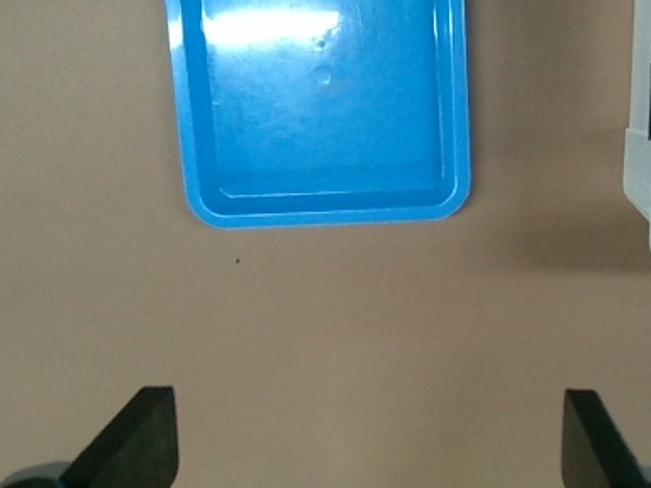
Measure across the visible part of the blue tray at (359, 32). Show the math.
True span ≈ 26.2 cm
Edge pixels: (172, 42), (463, 27)
Span in pixels = √((463 - 172)² + (42 - 27)²) = 291 px
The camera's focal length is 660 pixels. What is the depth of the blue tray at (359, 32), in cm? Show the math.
Depth = focal length · true span / span in pixels = 660 · 26.2 / 291 = 59.4 cm
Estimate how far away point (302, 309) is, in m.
0.658
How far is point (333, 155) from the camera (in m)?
0.631
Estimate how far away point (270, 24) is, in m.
0.610
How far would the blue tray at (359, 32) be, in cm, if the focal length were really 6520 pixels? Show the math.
Depth = focal length · true span / span in pixels = 6520 · 26.2 / 291 = 587.0 cm
